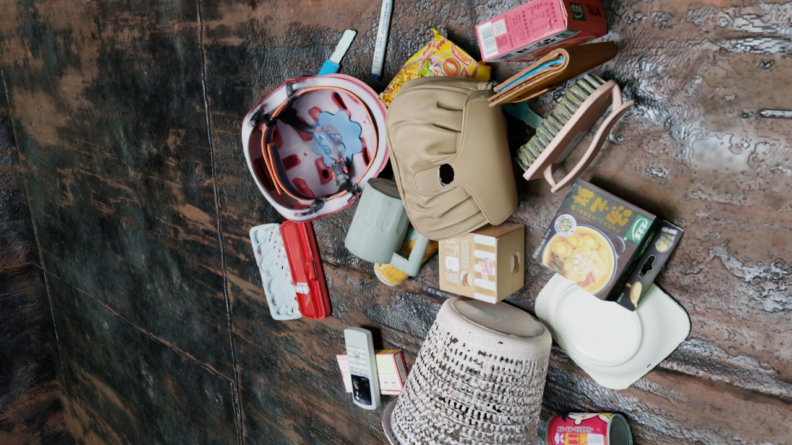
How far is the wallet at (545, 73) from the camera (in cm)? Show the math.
Edges: (489, 105), (613, 43)
Real size ≈ 15.7 cm
Size in the image = √((613 − 489)² + (105 − 43)²) = 139 px
Focal length ≈ 570 px
Depth = focal length × real size / size in the image = 570 × 15.7 / 139 = 64.4 cm
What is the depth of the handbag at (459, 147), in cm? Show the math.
Edges: (445, 76), (445, 239)
Real size ≈ 20.2 cm
Size in the image = 239 − 76 = 163 px
Depth = focal length × real size / size in the image = 570 × 20.2 / 163 = 70.6 cm
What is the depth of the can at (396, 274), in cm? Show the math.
Edges: (433, 241), (391, 286)
Real size ≈ 9.7 cm
Size in the image = √((433 − 391)² + (286 − 241)²) = 62 px
Depth = focal length × real size / size in the image = 570 × 9.7 / 62 = 89.2 cm
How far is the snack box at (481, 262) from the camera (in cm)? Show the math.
Edges: (439, 262), (524, 262)
Real size ≈ 11.9 cm
Size in the image = 524 − 439 = 85 px
Depth = focal length × real size / size in the image = 570 × 11.9 / 85 = 79.8 cm
